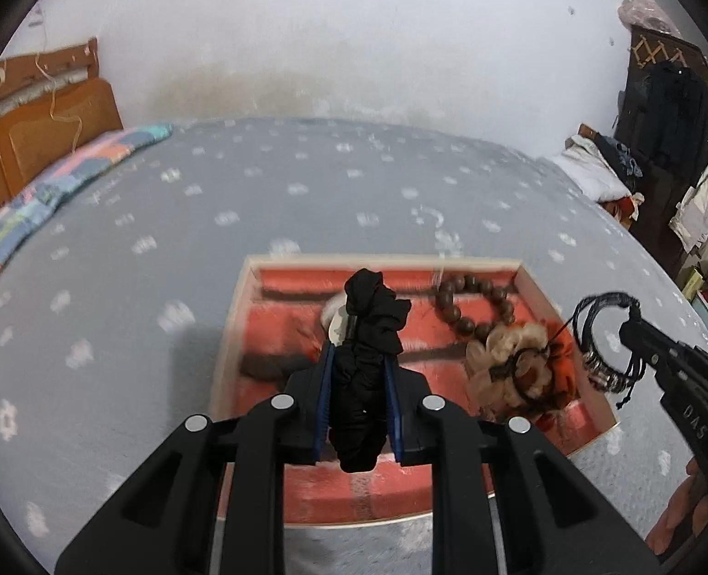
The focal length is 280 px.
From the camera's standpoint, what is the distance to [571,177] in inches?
40.29

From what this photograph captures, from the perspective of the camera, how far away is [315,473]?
16.2 cm

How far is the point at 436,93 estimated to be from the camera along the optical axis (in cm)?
102.9

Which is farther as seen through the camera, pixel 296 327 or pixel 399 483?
pixel 296 327

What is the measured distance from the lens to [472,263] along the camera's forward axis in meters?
0.312

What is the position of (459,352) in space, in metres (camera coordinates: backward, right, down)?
(-0.250, 0.099, 0.062)

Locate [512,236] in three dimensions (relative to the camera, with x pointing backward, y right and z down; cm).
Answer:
(-43.9, 27.8, -8.8)

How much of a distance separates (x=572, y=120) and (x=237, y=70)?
1795mm

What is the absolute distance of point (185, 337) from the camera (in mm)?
231

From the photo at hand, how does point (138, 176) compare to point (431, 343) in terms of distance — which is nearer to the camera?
point (431, 343)

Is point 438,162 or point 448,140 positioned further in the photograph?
point 448,140

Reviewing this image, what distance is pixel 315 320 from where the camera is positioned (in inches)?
10.39

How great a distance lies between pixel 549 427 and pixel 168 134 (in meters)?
1.306

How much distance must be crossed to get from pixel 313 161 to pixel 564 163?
1.367 m

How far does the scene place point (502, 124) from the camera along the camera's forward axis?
3.690 feet

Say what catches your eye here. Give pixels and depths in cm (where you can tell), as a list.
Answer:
- dark cabinet (666, 208)
- brown bead bracelet (472, 304)
- cream scrunchie (508, 359): 20.2 cm
- cream tray (227, 336): 20.2 cm
- black scrunchie (369, 350)

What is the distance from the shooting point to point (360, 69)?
940 millimetres

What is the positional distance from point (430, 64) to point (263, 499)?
1.398m
